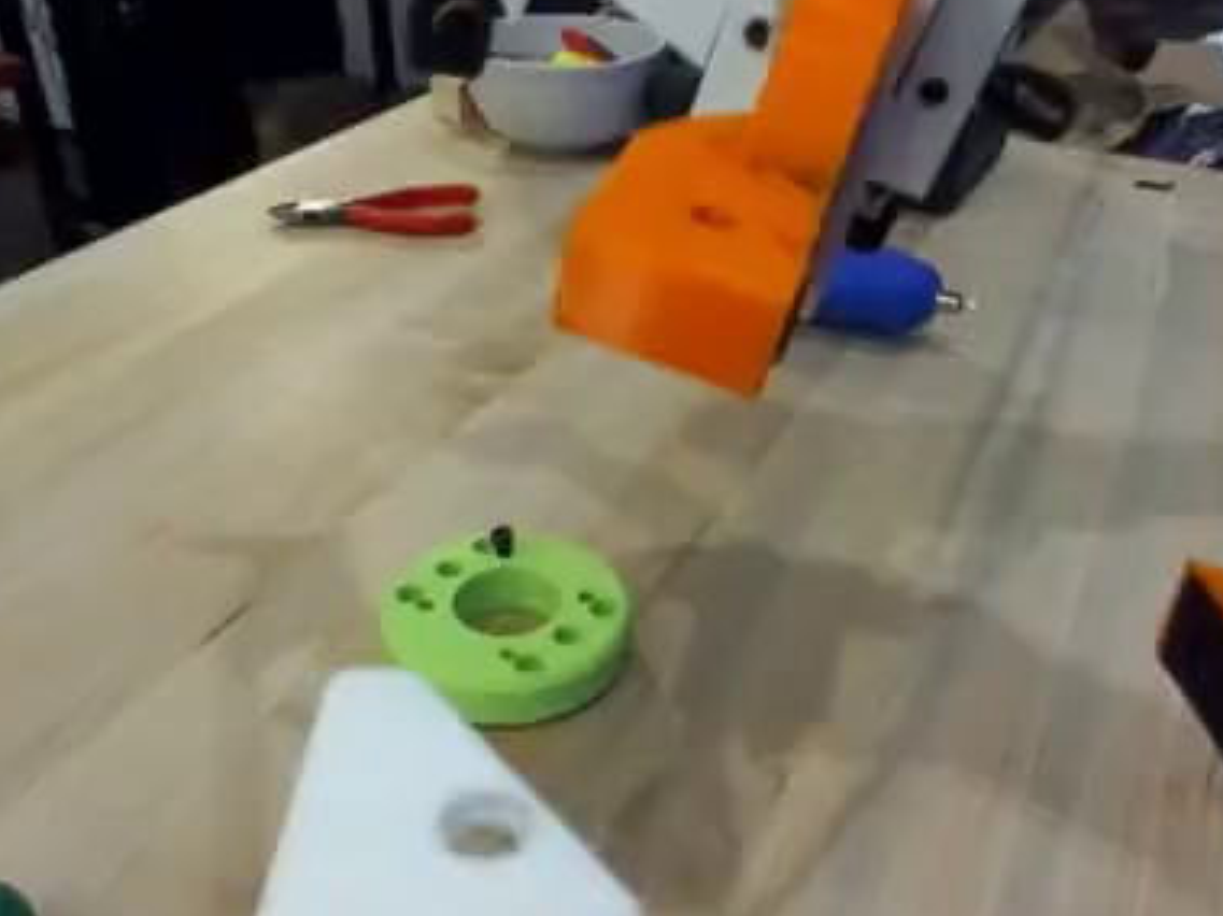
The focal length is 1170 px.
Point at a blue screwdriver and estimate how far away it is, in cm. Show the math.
Location: (879, 291)
Opposite edges: (889, 249), (889, 337)
Span in pixels = 337 − 249 = 88 px
Actual span ≈ 4.5 cm
Depth = focal length × actual span / span in pixels = 1170 × 4.5 / 88 = 59.8 cm
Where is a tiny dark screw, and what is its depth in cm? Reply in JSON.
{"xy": [501, 543], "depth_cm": 43.7}
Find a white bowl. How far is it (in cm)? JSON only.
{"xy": [563, 79], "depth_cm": 80.2}
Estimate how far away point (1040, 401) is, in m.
0.58
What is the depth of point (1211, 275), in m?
0.71
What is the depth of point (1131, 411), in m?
0.58
